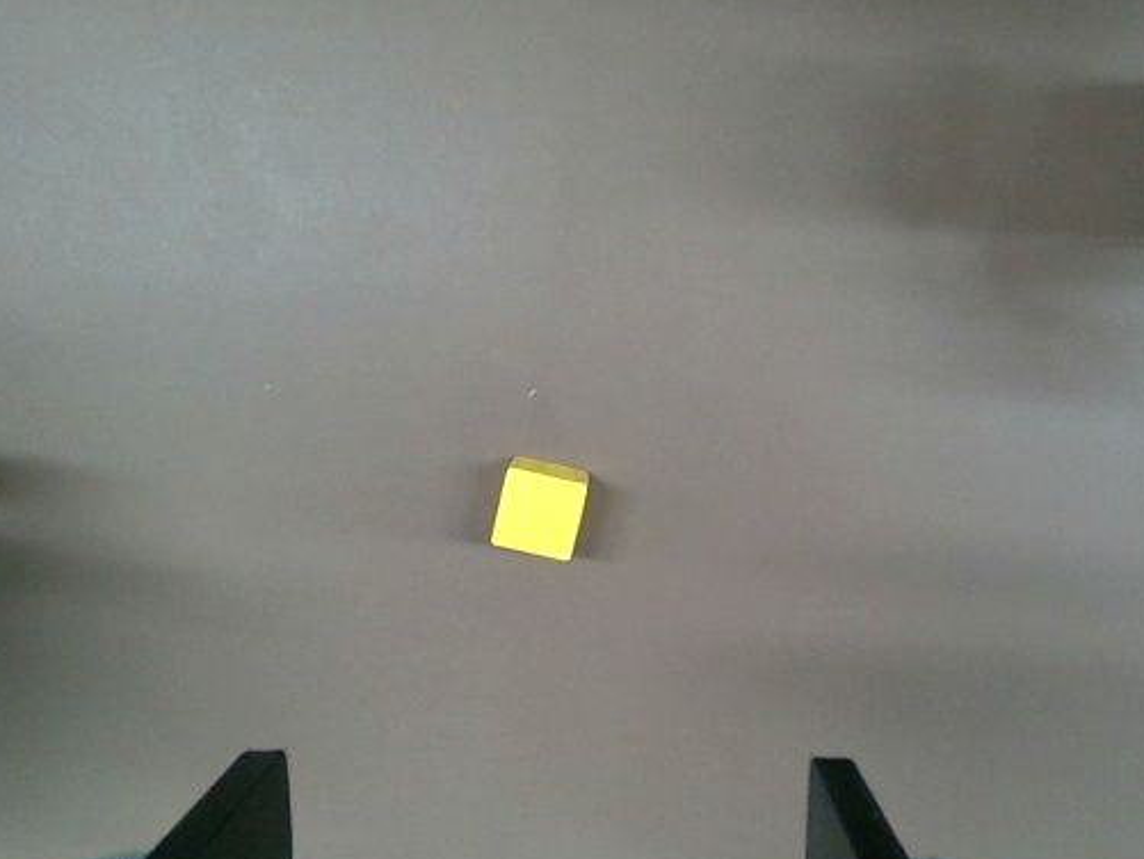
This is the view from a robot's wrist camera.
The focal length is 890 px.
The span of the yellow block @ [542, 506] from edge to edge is 4.8 centimetres.
